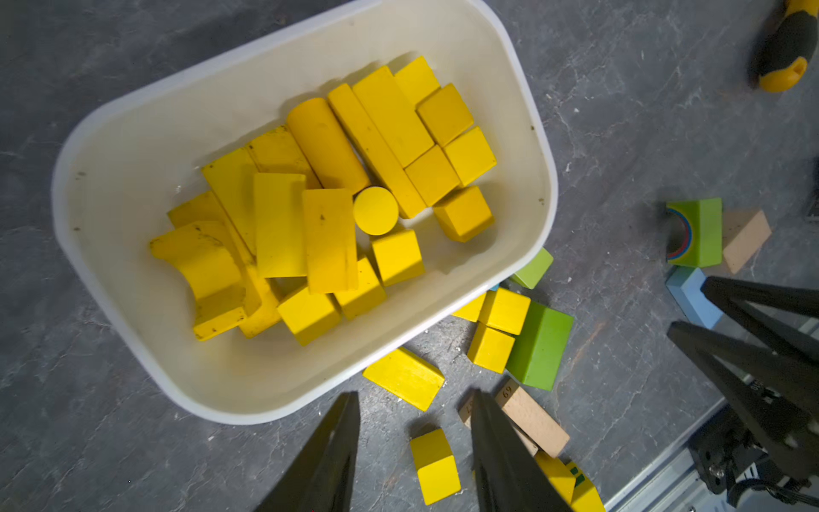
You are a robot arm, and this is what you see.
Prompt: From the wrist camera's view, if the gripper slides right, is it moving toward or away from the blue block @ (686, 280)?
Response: toward

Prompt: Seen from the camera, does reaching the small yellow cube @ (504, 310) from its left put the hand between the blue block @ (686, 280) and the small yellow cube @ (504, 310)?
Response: no

